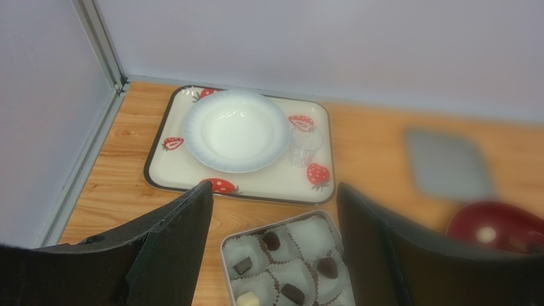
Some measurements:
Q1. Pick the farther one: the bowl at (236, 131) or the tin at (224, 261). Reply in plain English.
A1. Of the two, the bowl at (236, 131) and the tin at (224, 261), the farther is the bowl.

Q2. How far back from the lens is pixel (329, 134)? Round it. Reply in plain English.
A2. Pixel (329, 134) appears at a camera distance of 61 centimeters.

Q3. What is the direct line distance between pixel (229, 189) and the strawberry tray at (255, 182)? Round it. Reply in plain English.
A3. As the crow flies, pixel (229, 189) to the strawberry tray at (255, 182) is 5 centimeters.

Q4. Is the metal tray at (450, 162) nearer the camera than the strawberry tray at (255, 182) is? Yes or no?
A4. No

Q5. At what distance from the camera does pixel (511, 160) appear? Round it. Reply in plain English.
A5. The distance between the camera and pixel (511, 160) comes out to 66 centimeters.

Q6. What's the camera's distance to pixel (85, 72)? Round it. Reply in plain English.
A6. Pixel (85, 72) lies at roughly 55 centimeters from the camera.

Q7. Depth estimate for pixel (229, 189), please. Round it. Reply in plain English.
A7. The distance between the lens and pixel (229, 189) is 51 centimeters.

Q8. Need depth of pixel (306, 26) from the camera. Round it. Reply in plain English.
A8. In this image, the depth of pixel (306, 26) is roughly 56 centimeters.

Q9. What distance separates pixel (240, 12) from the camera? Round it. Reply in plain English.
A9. The photo places pixel (240, 12) at a depth of 54 centimeters.

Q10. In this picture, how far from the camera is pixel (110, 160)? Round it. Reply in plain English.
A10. The range from the camera to pixel (110, 160) is 51 centimeters.

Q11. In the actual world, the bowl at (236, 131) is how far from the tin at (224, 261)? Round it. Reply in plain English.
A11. The actual distance between the bowl at (236, 131) and the tin at (224, 261) is close to 27 centimeters.

